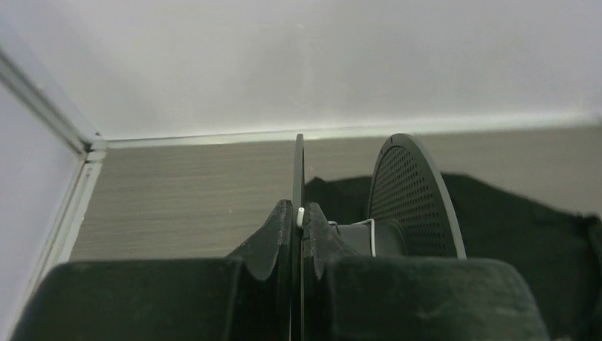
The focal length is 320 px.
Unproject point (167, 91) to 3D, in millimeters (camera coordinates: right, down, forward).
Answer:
(-246, -147, 590)

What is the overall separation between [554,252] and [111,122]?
2.664 feet

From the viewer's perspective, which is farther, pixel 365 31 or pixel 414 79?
pixel 414 79

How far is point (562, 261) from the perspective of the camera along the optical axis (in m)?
0.461

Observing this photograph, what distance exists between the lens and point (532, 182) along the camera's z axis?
0.601 metres

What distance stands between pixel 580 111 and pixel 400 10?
0.500 metres

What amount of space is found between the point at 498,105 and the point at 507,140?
0.073 meters

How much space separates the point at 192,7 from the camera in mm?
463

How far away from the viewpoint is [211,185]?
616 mm

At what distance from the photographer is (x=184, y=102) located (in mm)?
614

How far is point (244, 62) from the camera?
0.545m

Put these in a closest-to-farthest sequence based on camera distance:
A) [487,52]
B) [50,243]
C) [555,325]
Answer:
[555,325] → [487,52] → [50,243]

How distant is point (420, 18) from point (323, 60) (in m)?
0.163

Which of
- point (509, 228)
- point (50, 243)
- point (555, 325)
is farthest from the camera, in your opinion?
point (50, 243)

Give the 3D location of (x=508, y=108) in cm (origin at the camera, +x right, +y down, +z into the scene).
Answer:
(43.3, -13.0, 66.2)

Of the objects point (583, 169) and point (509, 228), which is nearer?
point (509, 228)

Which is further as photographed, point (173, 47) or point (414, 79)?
point (414, 79)

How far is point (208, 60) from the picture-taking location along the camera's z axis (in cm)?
53.9

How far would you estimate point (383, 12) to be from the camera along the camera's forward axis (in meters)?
0.480

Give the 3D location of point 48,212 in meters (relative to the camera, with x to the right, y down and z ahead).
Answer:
(-0.485, 0.081, 0.611)

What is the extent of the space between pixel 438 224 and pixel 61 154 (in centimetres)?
75.5

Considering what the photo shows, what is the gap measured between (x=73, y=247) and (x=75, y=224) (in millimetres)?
44

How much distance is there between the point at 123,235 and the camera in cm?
56.3
